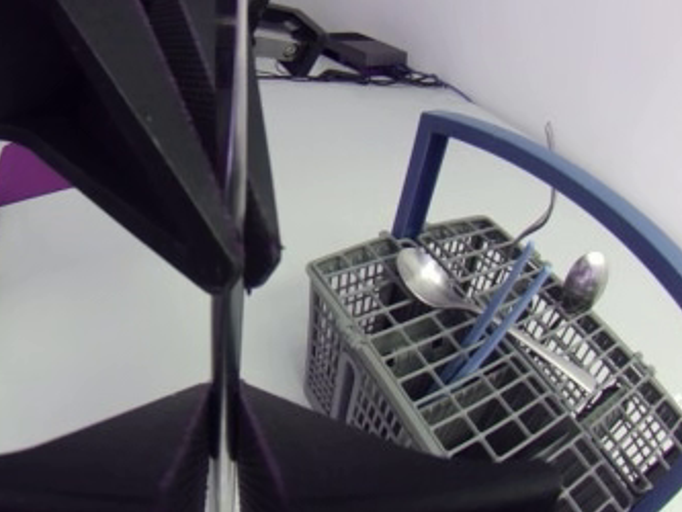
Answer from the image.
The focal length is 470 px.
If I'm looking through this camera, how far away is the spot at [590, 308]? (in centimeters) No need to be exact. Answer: Looks like 25 cm.
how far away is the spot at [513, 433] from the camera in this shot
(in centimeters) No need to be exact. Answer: Maybe 20 cm.
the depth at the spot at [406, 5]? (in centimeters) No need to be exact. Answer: 102 cm or so.
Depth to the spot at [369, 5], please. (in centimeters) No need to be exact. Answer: Estimated at 115 cm.
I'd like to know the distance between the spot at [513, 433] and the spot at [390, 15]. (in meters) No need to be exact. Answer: ~1.13 m
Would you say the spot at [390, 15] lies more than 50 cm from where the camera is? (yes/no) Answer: yes
